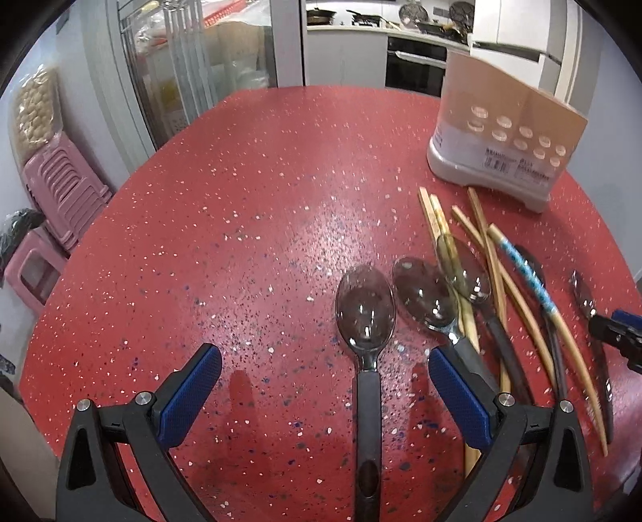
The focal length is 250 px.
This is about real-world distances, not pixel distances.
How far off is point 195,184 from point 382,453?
0.926 ft

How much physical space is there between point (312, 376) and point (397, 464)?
0.214 ft

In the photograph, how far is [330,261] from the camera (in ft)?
0.536

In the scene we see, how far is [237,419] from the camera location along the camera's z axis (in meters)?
0.107

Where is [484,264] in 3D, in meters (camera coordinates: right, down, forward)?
(0.120, -0.008, 0.157)

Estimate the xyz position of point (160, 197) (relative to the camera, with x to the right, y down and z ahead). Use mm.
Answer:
(-182, -86, 223)

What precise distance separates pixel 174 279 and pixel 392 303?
0.150m

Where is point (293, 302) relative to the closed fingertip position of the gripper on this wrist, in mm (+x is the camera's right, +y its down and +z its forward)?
(-18, -18, 16)

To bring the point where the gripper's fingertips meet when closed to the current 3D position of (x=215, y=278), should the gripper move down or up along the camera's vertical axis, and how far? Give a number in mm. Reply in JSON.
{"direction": "up", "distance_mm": 32}

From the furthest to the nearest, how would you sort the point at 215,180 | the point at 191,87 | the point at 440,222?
the point at 191,87
the point at 215,180
the point at 440,222

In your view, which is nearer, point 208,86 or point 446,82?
point 446,82

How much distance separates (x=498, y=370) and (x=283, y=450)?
130 millimetres

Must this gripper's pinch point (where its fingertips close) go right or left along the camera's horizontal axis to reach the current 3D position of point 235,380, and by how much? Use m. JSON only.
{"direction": "left", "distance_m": 0.047}

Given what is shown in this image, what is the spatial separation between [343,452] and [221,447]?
63mm

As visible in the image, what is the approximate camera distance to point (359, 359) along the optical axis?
120 millimetres

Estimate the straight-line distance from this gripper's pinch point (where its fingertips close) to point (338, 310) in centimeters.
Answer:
1.7

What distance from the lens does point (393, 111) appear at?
1.137 feet

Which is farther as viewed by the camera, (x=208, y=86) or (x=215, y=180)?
(x=208, y=86)

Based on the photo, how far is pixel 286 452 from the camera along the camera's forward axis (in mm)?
98

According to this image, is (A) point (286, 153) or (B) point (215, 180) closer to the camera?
(B) point (215, 180)

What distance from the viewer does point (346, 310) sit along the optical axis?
5.17 inches

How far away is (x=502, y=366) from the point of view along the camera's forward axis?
0.358 ft

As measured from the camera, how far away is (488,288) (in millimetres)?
130

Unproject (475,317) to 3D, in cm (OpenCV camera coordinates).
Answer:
(9.7, 2.7, 13.5)

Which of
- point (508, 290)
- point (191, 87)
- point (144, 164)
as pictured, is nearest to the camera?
point (508, 290)

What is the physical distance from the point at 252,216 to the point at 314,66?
2.060 meters

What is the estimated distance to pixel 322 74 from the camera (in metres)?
1.515
